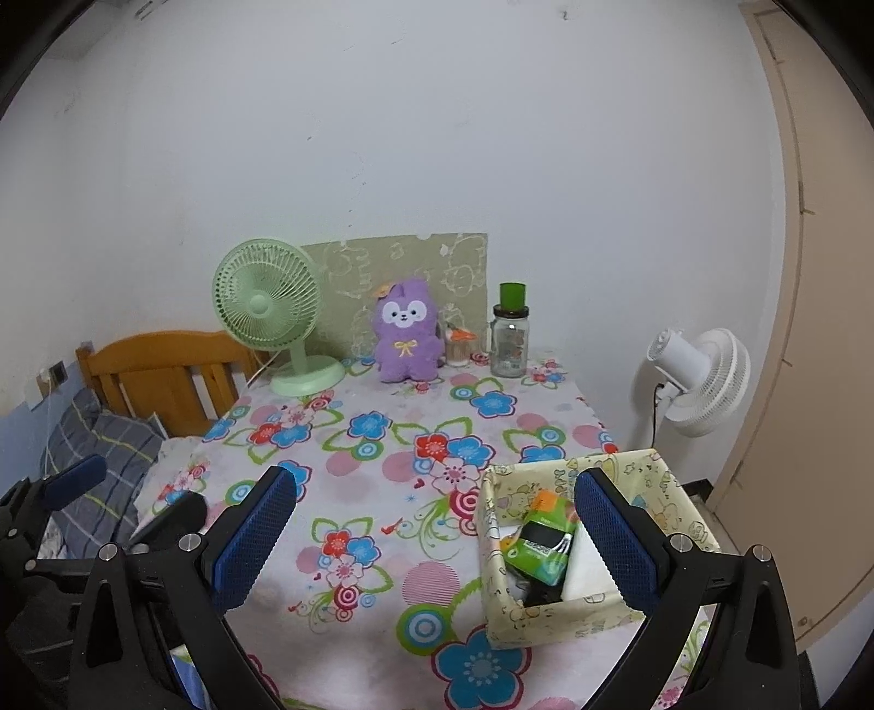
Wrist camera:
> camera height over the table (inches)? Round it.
13
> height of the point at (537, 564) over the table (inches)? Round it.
3
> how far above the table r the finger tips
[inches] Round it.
9
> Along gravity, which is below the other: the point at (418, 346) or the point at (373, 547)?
point at (373, 547)
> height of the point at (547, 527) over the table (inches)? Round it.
4
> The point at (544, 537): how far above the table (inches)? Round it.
3
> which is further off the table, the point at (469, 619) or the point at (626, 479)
point at (626, 479)
